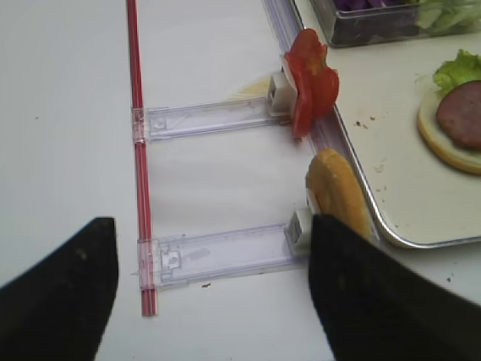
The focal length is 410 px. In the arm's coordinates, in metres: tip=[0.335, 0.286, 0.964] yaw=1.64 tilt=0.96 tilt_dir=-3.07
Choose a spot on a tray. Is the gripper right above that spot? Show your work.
Tray: at (423, 202)
Where the gripper would land: (212, 348)
Error right in the image ≈ 0.168 m
Error up in the image ≈ 0.103 m
Image right, in the arm's axes = (cos(yaw), sin(yaw)) = (cos(1.64), sin(1.64)) = (-0.069, 0.998)
Image up, in the arm's axes = (-sin(yaw), cos(yaw)) = (-0.998, -0.069)
Move = error right × image right + error up × image up = 0.168 × (-0.069, 0.998) + 0.103 × (-0.998, -0.069) = (-0.114, 0.161) m
Goal = tip + move = (0.335, 0.286) + (-0.114, 0.161) = (0.221, 0.447) m
Length of the move = √((-0.114)² + 0.161²) = 0.197 m
Lined up (within 0.02 m)? 0.197 ≥ 0.02, so no
